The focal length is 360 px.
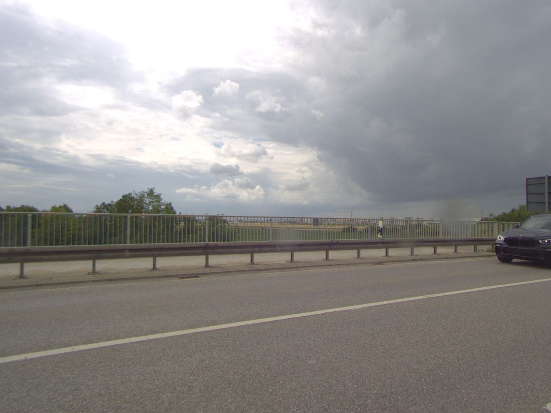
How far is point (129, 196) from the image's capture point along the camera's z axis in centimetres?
3597

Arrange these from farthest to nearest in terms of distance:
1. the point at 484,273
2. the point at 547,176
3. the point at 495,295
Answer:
the point at 547,176
the point at 484,273
the point at 495,295

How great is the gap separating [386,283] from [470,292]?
157 centimetres

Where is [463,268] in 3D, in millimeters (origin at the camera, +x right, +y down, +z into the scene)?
(5252, 1677, 9902)

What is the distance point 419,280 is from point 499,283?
5.62ft

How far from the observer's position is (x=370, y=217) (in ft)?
53.1

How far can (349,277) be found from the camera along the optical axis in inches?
324

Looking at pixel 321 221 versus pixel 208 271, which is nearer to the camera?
pixel 208 271

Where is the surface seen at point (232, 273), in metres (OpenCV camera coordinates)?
(-1.01, 1.50, 8.45)

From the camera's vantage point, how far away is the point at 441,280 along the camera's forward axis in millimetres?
8038

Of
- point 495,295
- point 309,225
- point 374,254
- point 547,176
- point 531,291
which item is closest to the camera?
point 495,295

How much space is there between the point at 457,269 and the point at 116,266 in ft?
29.0

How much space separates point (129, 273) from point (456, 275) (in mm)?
7747

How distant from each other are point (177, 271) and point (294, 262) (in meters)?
3.28

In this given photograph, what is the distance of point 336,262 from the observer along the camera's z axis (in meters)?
10.5

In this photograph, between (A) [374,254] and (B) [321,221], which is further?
(B) [321,221]

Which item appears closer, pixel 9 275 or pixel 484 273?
pixel 9 275

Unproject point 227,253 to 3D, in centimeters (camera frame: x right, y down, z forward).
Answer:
(-157, 148, 1176)

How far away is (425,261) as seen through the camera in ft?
37.5

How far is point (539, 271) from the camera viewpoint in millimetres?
9776

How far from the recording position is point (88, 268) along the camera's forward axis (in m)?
8.34

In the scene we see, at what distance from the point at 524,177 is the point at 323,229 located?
25.7 metres

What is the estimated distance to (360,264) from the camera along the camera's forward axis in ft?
34.1
